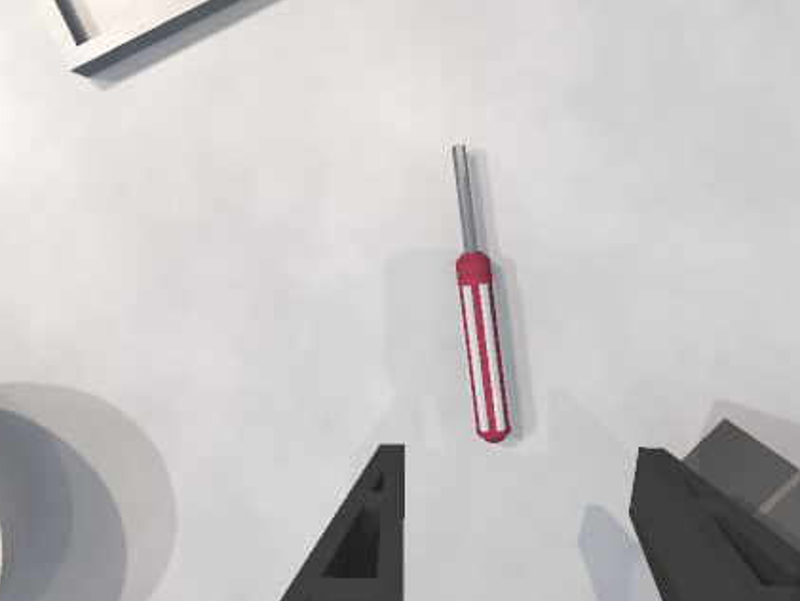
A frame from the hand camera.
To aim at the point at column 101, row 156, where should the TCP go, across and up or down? Left 12.4 cm, then up 3.8 cm
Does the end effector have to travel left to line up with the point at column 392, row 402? Yes
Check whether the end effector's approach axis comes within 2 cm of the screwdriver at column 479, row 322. Yes
